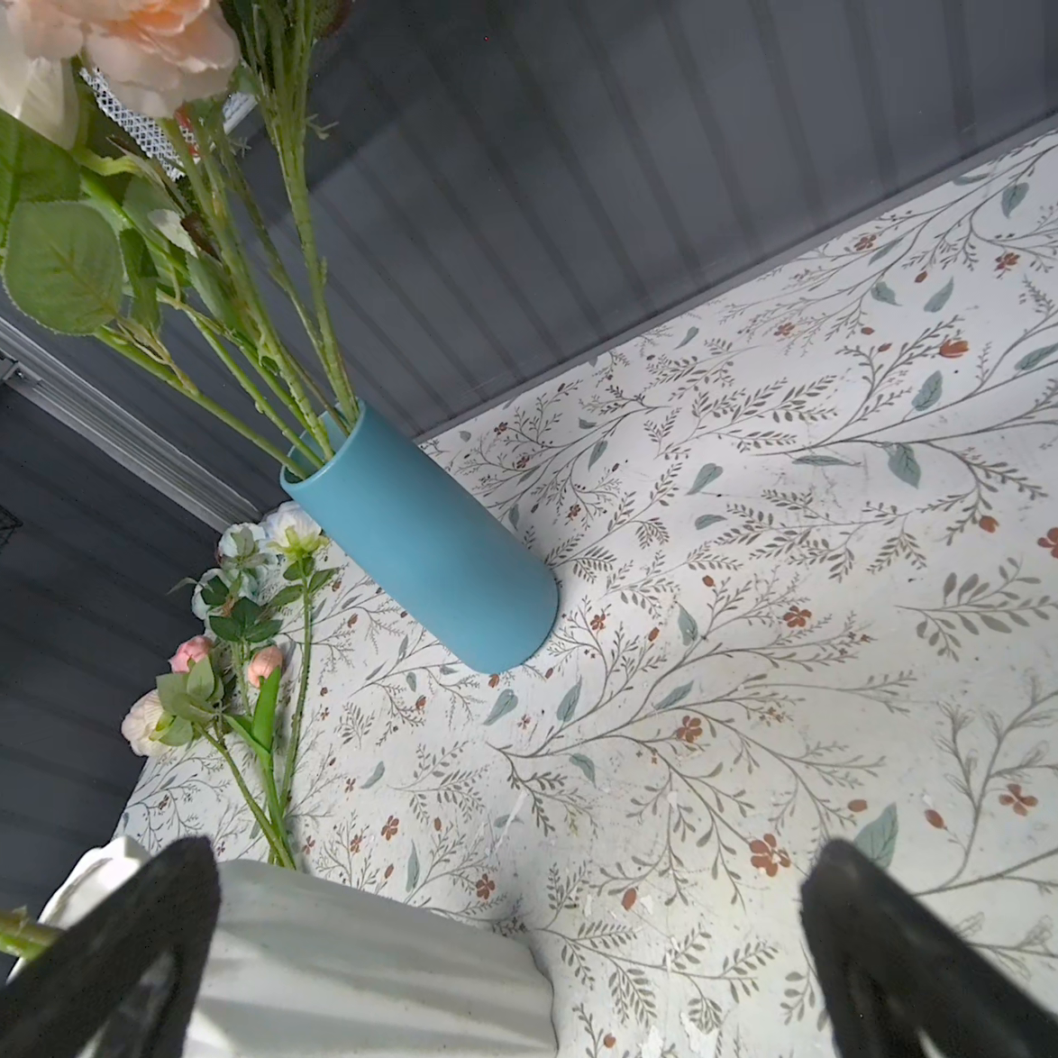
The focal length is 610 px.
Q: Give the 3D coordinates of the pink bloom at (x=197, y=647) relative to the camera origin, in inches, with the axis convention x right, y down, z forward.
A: (-15.0, 5.4, 29.0)
